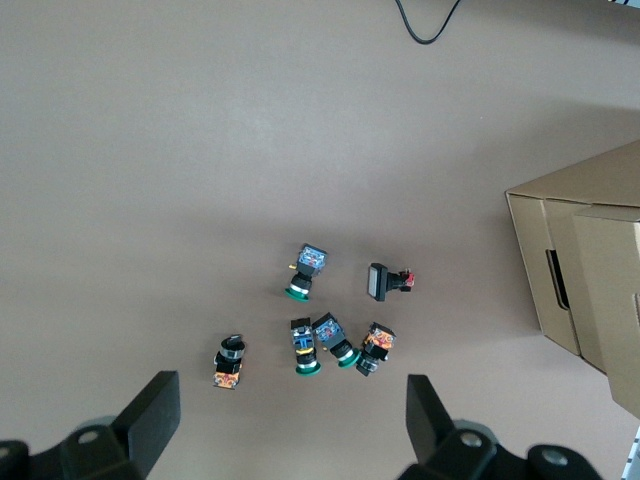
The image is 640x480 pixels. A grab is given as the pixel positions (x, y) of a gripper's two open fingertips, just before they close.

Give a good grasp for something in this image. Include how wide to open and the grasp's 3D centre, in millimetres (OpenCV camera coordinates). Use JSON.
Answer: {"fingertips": [[326, 353], [352, 329]], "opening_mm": 55, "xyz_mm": [25, 152, 586]}

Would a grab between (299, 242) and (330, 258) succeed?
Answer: Yes

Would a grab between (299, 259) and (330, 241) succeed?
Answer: No

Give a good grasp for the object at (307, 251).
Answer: [[287, 262], [322, 278]]

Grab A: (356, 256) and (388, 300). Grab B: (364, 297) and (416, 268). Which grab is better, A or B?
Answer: B

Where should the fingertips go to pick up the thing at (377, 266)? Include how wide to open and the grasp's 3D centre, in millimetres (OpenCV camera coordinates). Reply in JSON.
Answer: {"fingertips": [[383, 307], [386, 251]], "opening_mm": 86, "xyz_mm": [93, 56, 575]}

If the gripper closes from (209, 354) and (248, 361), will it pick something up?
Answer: Yes

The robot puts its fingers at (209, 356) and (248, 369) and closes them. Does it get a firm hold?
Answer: Yes

